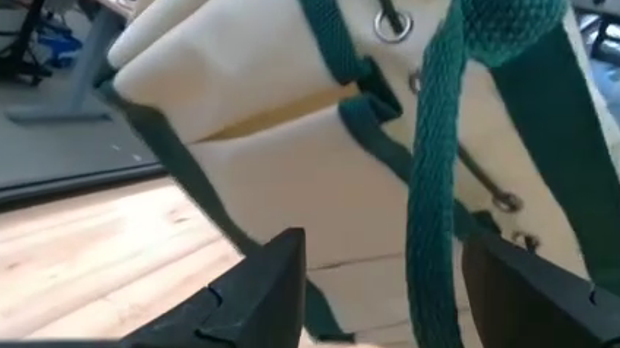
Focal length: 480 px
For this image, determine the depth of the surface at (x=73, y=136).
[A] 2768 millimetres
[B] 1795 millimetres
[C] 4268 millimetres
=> A
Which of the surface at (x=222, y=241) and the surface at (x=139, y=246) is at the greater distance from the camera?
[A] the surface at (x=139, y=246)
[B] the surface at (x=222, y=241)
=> B
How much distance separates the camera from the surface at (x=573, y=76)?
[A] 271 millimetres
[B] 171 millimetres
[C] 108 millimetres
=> C
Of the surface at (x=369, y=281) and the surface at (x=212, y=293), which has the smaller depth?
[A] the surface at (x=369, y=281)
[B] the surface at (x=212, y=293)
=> B
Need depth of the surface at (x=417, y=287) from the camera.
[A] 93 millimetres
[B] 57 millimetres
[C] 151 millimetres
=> A
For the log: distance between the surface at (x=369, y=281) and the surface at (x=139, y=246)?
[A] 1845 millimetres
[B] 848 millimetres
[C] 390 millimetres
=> C
